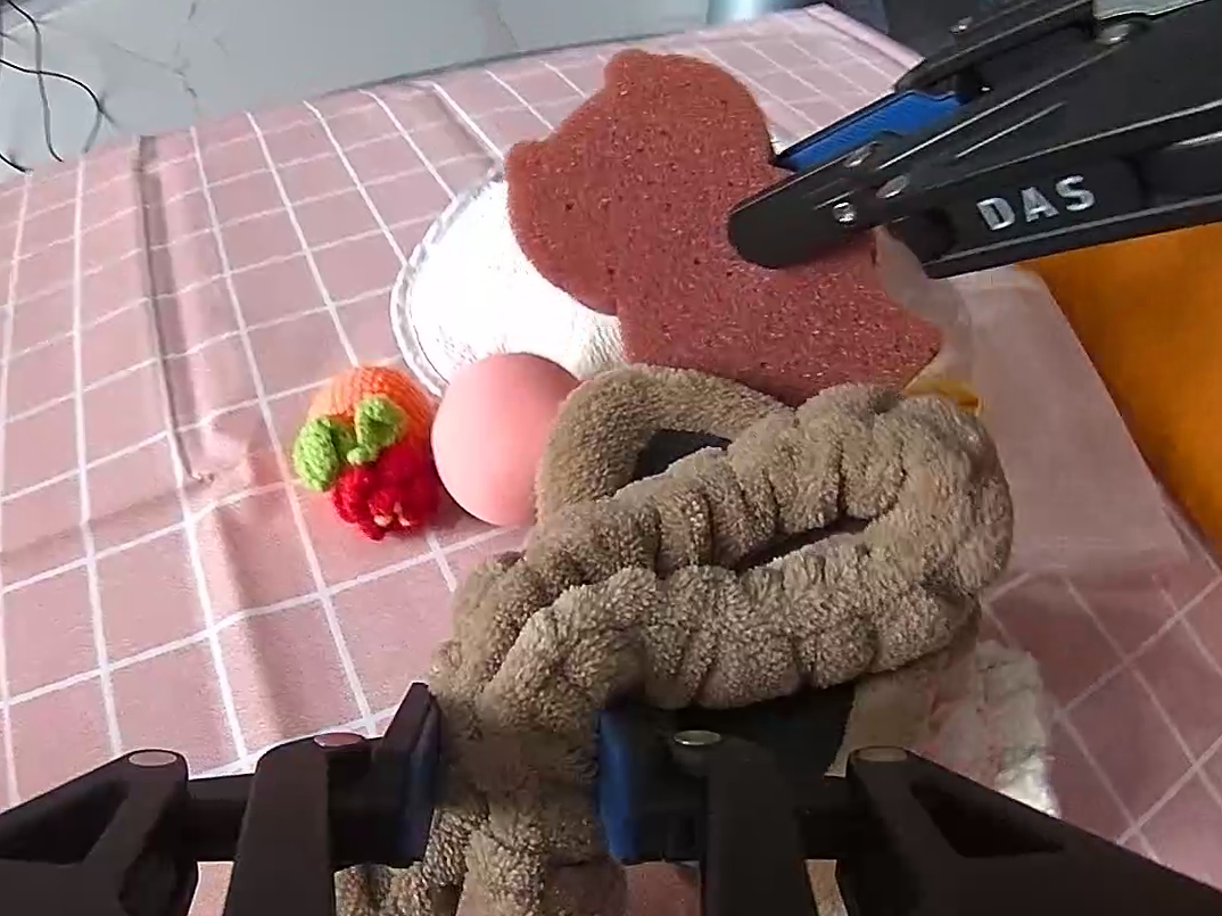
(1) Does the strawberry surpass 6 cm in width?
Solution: no
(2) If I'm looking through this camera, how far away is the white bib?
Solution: approx. 29.6 cm
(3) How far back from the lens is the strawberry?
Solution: approx. 24.5 cm
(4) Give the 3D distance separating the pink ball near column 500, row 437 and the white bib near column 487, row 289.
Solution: approx. 8.0 cm
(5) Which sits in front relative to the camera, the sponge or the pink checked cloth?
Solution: the sponge
